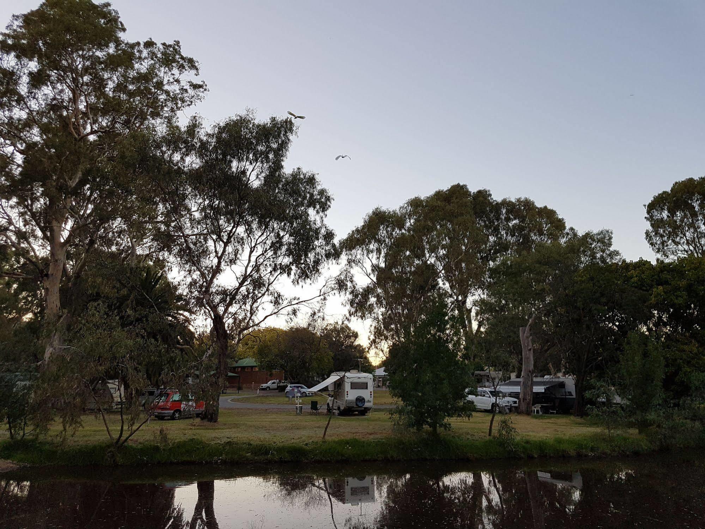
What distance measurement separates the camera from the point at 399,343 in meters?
20.3

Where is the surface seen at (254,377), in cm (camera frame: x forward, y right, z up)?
(6838, -1283, -1482)

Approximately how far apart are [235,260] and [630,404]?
18898 mm

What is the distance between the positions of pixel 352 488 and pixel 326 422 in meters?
11.0

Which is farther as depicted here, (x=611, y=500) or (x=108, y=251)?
(x=108, y=251)

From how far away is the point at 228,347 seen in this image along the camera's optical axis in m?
25.9

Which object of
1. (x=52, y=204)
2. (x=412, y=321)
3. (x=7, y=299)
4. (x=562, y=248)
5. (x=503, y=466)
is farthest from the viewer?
(x=7, y=299)

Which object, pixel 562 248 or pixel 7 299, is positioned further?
pixel 7 299

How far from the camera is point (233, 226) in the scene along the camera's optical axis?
25.0 meters

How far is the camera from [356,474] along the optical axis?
16375 millimetres

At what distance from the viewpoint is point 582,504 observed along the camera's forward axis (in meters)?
12.6

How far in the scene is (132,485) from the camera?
1417cm

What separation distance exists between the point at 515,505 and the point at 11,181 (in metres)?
26.2

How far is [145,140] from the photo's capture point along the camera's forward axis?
23.4m

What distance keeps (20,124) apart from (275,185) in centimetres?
1450

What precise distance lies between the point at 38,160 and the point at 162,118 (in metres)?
7.36

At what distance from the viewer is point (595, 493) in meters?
13.9

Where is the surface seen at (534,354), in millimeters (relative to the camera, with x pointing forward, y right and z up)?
(39094, 13647, -6705)

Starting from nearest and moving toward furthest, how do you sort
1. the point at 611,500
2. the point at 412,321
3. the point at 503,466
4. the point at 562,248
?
the point at 611,500, the point at 503,466, the point at 412,321, the point at 562,248

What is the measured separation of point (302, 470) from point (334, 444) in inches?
93.9

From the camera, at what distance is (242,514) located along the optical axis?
448 inches

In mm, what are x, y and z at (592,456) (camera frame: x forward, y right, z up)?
(20219, 9297, -7413)

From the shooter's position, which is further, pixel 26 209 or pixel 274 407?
pixel 274 407
